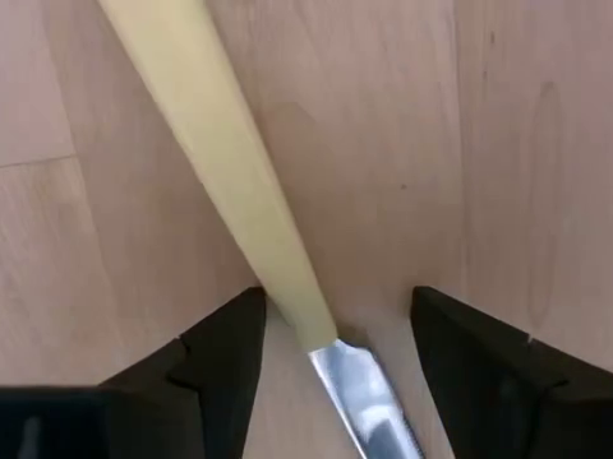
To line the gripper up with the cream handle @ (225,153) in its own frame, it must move 1.6 inches up.
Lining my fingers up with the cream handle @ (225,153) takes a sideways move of 1.0 inches to the left.
